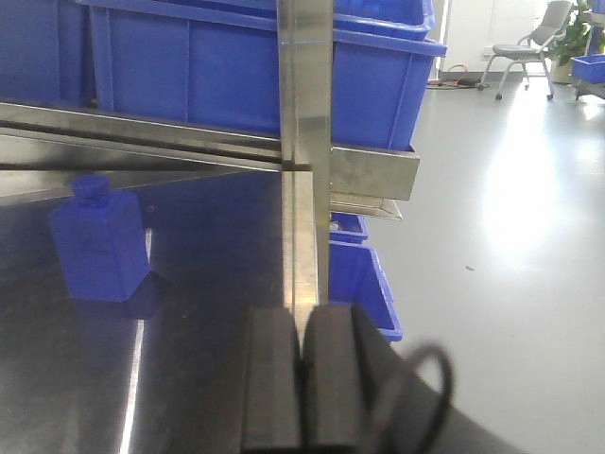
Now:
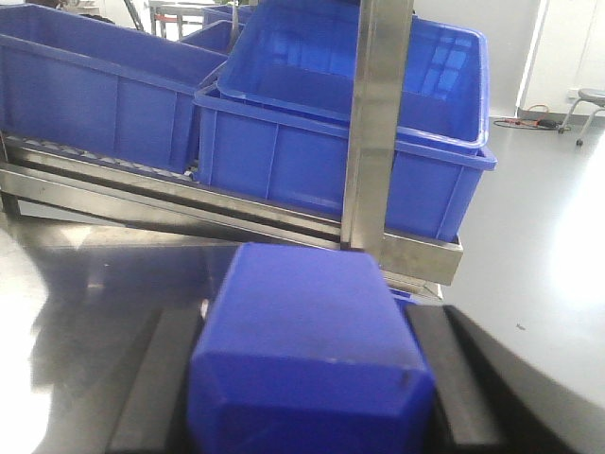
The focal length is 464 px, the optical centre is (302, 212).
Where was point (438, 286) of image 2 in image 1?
[395, 204]
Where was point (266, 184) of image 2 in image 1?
[184, 104]
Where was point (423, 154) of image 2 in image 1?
[366, 43]
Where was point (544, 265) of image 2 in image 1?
[483, 208]
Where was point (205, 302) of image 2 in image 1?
hidden
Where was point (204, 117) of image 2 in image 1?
[94, 21]
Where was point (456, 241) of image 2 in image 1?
[410, 150]
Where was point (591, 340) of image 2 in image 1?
[537, 272]
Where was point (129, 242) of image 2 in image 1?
[12, 183]
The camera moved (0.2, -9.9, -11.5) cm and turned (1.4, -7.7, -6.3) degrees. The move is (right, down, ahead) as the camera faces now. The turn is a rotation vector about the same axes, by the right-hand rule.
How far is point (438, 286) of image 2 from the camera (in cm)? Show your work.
Match in image 1: (395, 204)
Lens distortion: small
Without the rotation = (395, 204) rotated by (-1.4, 7.7, 6.3) degrees = (462, 229)
Parallax in y = 229 - 286 = -57 px
Pixels from centre = 229 - 212 = 17 px
Depth = (focal length * move down - pixels from centre * move ahead) / parallax = (464 * (-9.9) - 17 * (-11.5)) / (-57) = (-4593.6 - (-195.5)) / (-57) = -4398.1 / (-57) = 77.2 cm
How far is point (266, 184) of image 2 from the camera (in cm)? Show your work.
Match in image 1: (184, 104)
Lens distortion: small
Without the rotation = (184, 104) rotated by (-1.4, 7.7, 6.3) degrees = (260, 110)
Parallax in y = 110 - 184 = -74 px
Pixels from centre = 110 - 212 = -102 px
Depth = (focal length * move down - pixels from centre * move ahead) / parallax = (464 * (-9.9) - (-102) * (-11.5)) / (-74) = (-4593.6 - 1173) / (-74) = -5766.6 / (-74) = 77.9 cm
